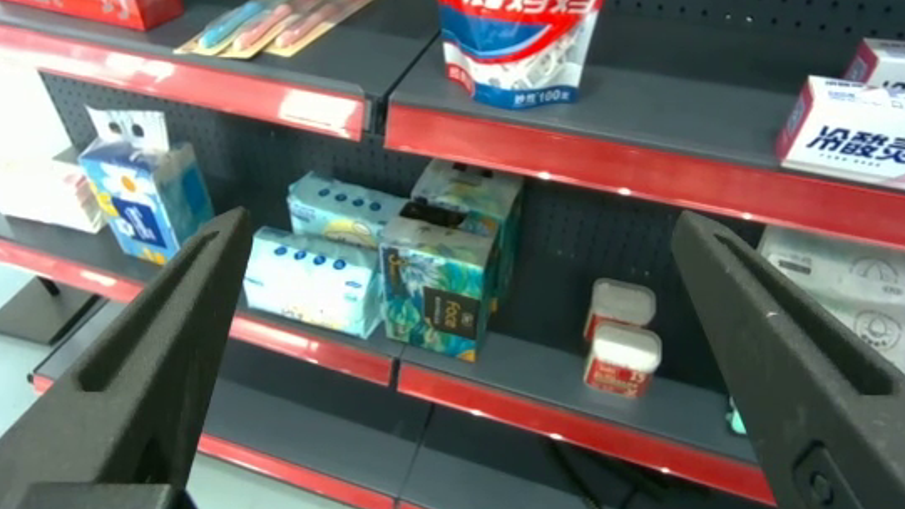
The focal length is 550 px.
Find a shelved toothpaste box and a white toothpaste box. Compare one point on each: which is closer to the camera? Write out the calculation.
Shelved toothpaste box: pixel (144, 174), depth ≈ 81.5 cm
White toothpaste box: pixel (869, 134), depth ≈ 38.7 cm
Compare the depths: 38.7 < 81.5
Answer: white toothpaste box
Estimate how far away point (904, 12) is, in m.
0.556
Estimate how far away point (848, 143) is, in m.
0.395
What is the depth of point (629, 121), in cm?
46.7
